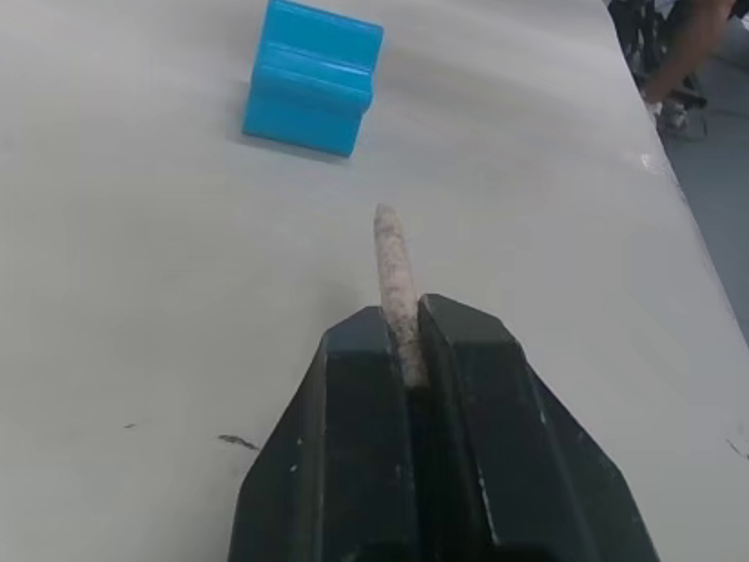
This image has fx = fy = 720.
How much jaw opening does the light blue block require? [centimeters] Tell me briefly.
For the light blue block, the width is 2.8 cm.
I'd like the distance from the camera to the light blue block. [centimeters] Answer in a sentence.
The distance from the camera to the light blue block comes out to 16.6 cm.
